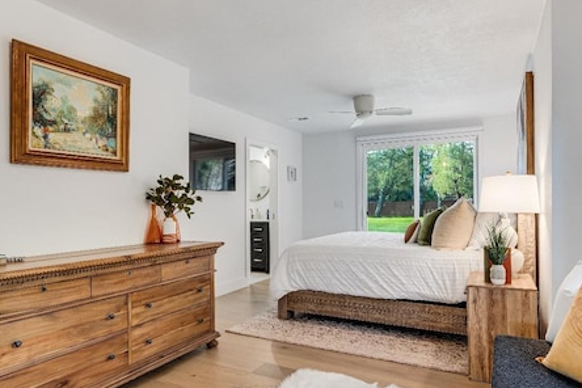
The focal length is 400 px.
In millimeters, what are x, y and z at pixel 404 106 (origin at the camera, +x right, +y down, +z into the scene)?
(1469, -1127, 5277)

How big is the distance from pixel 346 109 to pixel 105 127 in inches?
126

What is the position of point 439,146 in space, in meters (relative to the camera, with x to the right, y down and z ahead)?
(2.29, -0.73, 6.25)

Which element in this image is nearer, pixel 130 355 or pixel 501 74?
pixel 130 355

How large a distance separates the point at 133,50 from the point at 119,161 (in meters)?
0.90

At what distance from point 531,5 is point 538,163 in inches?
41.5

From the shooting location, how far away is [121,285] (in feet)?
8.03

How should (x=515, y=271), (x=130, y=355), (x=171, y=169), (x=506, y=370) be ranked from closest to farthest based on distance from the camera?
(x=506, y=370), (x=130, y=355), (x=515, y=271), (x=171, y=169)

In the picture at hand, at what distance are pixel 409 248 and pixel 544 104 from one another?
1.54m

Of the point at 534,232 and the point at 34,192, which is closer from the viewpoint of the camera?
the point at 34,192

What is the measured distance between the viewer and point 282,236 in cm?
644

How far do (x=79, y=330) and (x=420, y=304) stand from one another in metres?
2.55

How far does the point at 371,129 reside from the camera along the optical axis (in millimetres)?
6560

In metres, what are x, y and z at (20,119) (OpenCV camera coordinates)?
(-1.60, -0.44, 2.40)

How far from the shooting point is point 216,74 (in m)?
3.89

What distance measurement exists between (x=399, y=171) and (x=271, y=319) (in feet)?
11.9

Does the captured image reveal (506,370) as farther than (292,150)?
No

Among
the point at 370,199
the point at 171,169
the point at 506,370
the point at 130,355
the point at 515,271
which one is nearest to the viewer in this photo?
the point at 506,370

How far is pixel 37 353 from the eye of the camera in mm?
1987

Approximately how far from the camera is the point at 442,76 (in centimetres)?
404

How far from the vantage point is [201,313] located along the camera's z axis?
3103 millimetres

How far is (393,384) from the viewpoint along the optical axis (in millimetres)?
2483

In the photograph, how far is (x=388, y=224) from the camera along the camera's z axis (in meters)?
6.63
